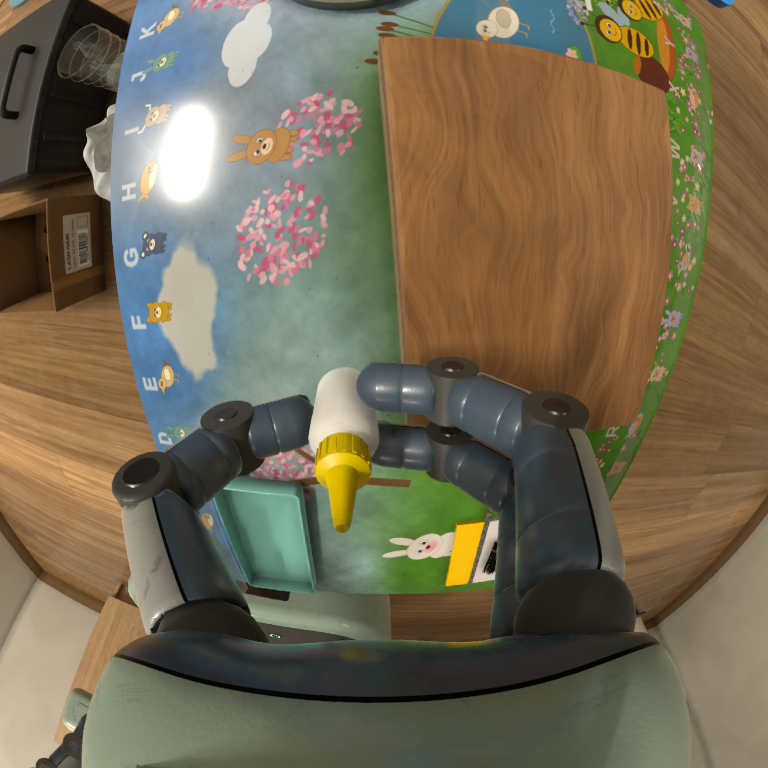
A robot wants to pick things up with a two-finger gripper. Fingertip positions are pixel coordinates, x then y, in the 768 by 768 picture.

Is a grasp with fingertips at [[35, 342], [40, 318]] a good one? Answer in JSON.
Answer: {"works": false, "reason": "misses"}

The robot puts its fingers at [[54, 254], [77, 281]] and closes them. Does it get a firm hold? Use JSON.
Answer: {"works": true}

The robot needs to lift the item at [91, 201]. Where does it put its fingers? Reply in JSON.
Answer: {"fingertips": [[34, 318], [39, 292]]}

